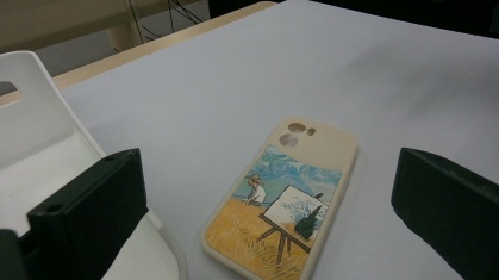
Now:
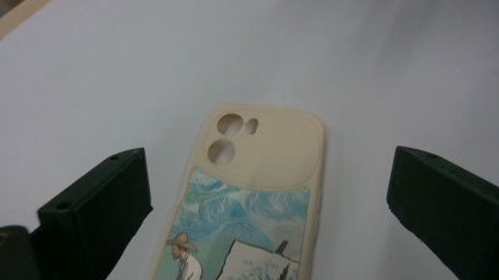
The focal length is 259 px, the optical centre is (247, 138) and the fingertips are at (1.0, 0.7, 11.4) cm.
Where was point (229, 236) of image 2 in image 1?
[286, 182]
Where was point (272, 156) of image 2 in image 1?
[321, 150]
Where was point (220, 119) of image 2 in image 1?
[290, 124]
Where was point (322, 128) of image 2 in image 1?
[356, 144]
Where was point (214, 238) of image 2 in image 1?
[276, 181]
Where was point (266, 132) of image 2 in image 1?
[320, 136]
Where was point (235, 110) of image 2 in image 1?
[301, 121]
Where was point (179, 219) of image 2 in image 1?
[255, 167]
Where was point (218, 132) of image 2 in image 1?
[288, 130]
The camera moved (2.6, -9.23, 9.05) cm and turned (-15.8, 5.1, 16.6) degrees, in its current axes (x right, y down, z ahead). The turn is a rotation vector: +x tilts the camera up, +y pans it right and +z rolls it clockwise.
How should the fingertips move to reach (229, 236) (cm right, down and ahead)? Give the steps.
In image 1: (286, 182)
Lens distortion: small
Corrected for the turn = (286, 182) rotated by (15.8, -5.1, -16.6) degrees = (263, 101)
Disparity in y = 101 - 236 = -135 px
Pixels from centre = 101 - 138 = -37 px
Depth = (focal length · move down - pixels from centre · move ahead) / disparity = (259 · (-9.23) - (-37) · 9.05) / (-135) = (-2390.57 - (-334.85)) / (-135) = -2055.72 / (-135) = 15.2 cm
Right of the camera = (x - centre x) · depth / focal length = (229 - 247) · 15.2 / 259 = -1.1 cm
Down from the camera = (y - centre y) · depth / focal length = (236 - 138) · 15.2 / 259 = 5.8 cm
From the fingertips = (right, down, depth) - fingertips = (-1.1, 5.8, 15.2) - (1.0, 0.7, 11.4) = (-2.1, 5.1, 3.8) cm
Between the fingers? no
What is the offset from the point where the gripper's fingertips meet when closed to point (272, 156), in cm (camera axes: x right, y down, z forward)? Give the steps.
In image 1: (321, 150)
Lens distortion: small
Corrected for the turn = (321, 150) rotated by (15.8, -5.1, -16.6) degrees = (289, 60)
Disparity in y = 60 - 156 = -96 px
Pixels from centre = 60 - 138 = -78 px
Depth = (focal length · move down - pixels from centre · move ahead) / disparity = (259 · (-9.23) - (-78) · 9.05) / (-96) = (-2390.57 - (-705.9)) / (-96) = -1684.67 / (-96) = 17.5 cm
Right of the camera = (x - centre x) · depth / focal length = (272 - 247) · 17.5 / 259 = 1.7 cm
Down from the camera = (y - centre y) · depth / focal length = (156 - 138) · 17.5 / 259 = 1.2 cm
From the fingertips = (right, down, depth) - fingertips = (1.7, 1.2, 17.5) - (1.0, 0.7, 11.4) = (0.7, 0.5, 6.1) cm
Between the fingers? no
